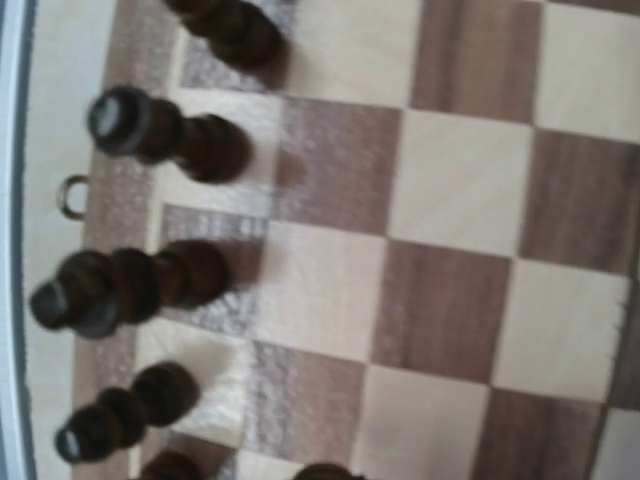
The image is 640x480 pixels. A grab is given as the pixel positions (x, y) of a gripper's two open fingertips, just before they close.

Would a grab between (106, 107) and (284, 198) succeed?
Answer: Yes

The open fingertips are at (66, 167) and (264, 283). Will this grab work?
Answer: No

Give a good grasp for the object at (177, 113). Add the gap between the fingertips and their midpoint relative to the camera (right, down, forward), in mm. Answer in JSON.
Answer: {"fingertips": [[165, 213], [223, 71]], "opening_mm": 34, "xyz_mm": [-27, -22, 111]}

